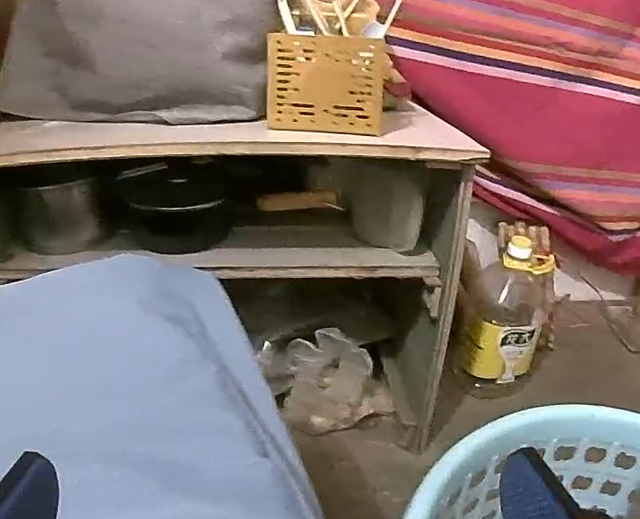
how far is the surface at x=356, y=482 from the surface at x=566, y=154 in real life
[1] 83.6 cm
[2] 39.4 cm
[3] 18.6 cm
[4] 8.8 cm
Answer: [1]
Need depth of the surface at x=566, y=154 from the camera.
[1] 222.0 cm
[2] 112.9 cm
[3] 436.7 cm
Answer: [2]
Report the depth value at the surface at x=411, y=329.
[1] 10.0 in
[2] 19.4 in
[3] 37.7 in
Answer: [3]
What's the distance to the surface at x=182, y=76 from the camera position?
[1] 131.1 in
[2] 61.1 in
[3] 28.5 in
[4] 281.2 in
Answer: [3]
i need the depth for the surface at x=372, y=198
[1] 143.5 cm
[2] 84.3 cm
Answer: [2]
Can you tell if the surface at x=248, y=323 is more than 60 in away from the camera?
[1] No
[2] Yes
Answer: [1]
